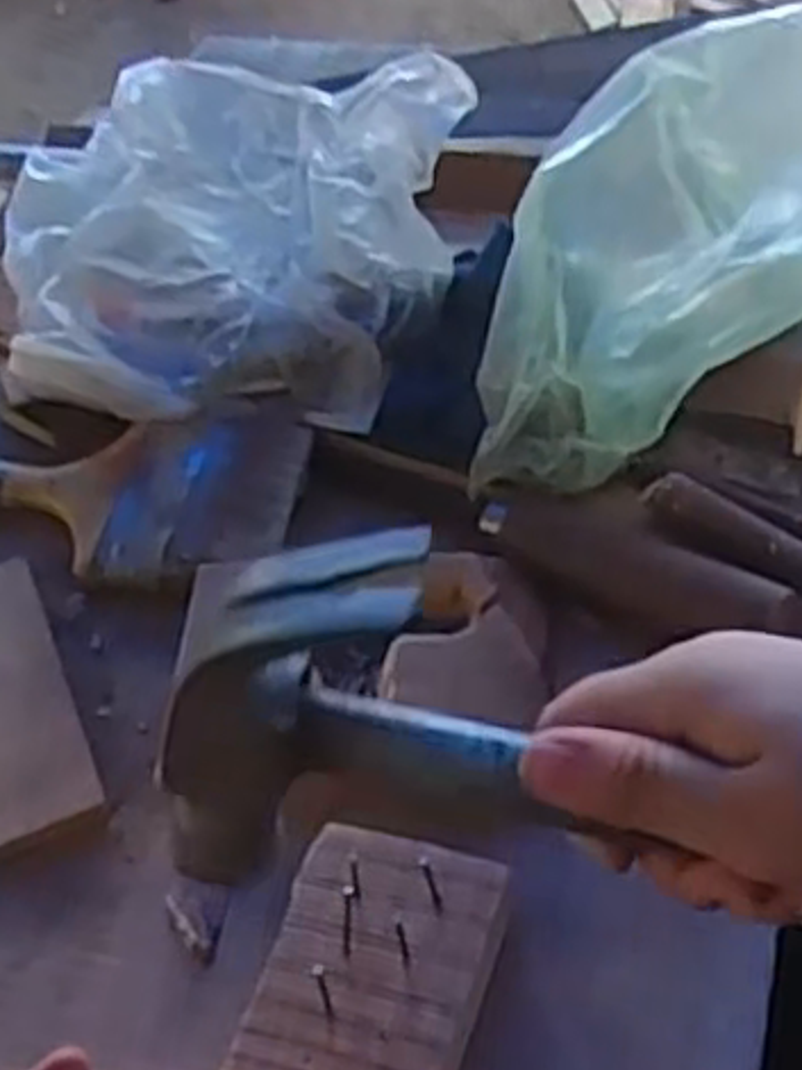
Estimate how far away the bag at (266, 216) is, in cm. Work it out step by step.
Opposite edges: (0, 258), (452, 258)
Actual span: about 20.7 cm
Apparent span = 452 - 0 = 452 px
Focal length: about 1440 px
Distance from the camera = focal length * actual span / apparent span = 1440 * 20.7 / 452 = 65.9 cm
